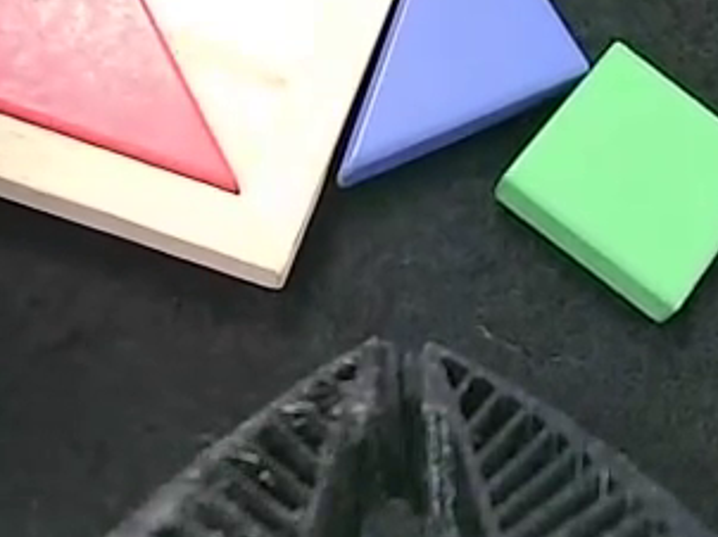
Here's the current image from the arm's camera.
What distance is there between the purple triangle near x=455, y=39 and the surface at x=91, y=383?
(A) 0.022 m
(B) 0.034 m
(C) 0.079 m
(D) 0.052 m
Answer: (C)
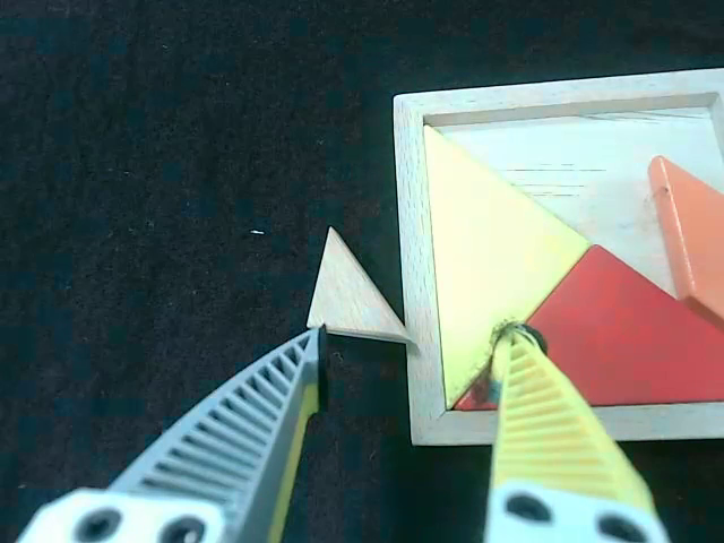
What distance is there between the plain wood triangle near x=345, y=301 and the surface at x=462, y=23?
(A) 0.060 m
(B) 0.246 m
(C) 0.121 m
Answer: (C)
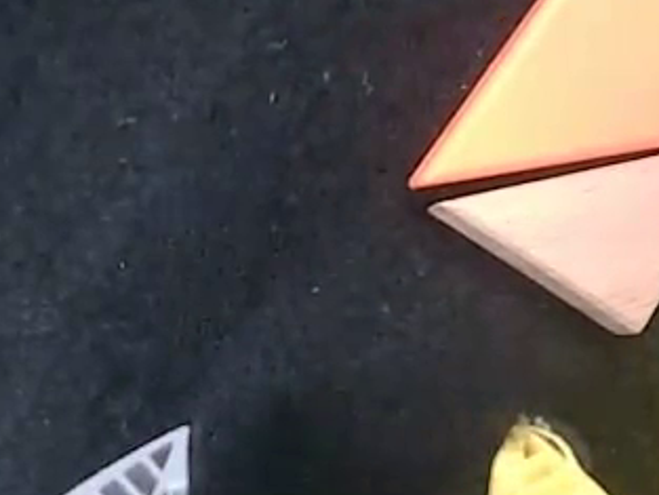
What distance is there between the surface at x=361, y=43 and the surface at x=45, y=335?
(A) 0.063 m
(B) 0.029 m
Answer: (A)
